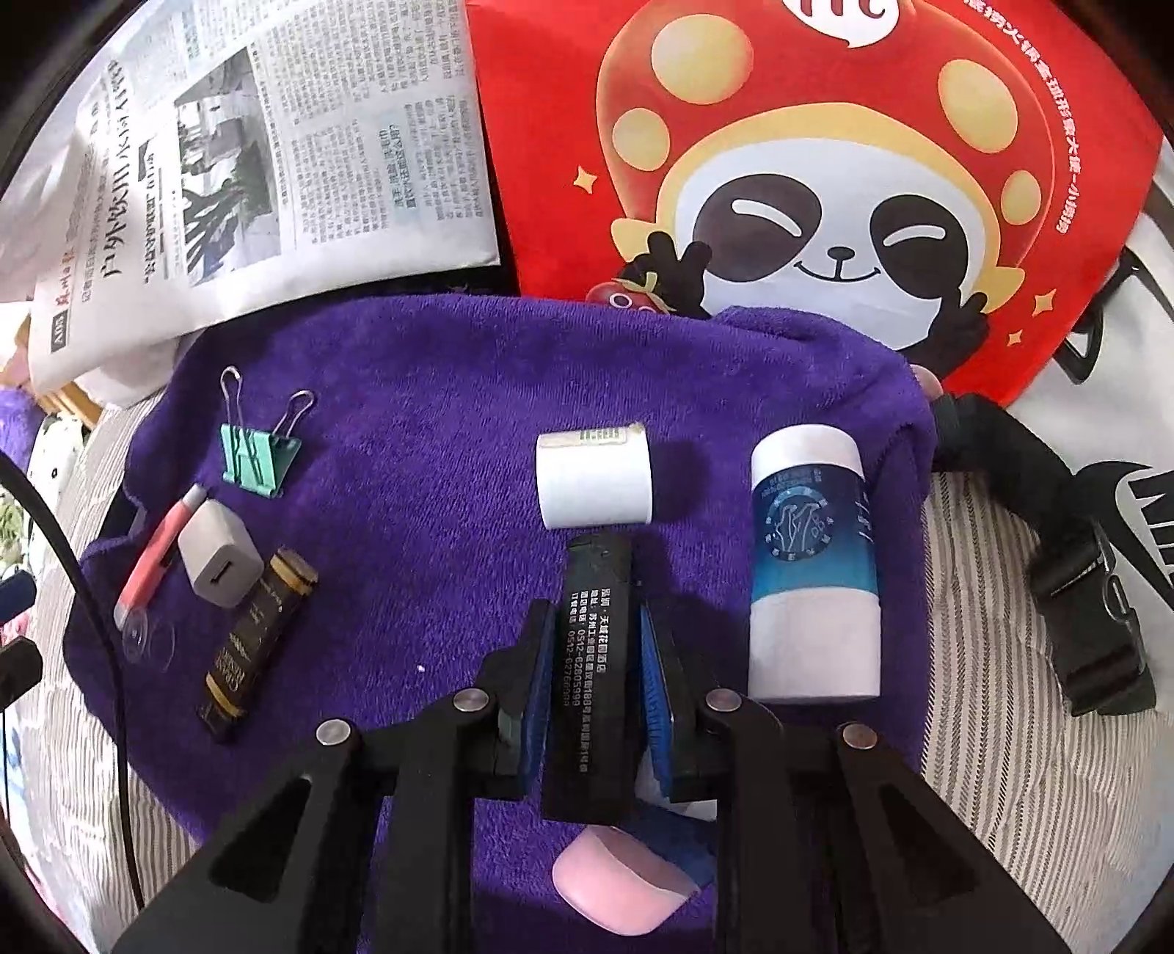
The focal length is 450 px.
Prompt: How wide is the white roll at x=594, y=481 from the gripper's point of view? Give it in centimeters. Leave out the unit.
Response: 3.2

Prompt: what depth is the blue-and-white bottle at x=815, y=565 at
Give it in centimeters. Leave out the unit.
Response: 9.8

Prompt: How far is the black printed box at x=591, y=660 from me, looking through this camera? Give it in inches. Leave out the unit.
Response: 4.3

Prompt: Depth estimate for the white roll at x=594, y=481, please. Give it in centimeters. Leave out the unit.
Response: 12.3

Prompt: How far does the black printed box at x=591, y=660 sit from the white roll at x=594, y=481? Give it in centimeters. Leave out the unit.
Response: 4.8

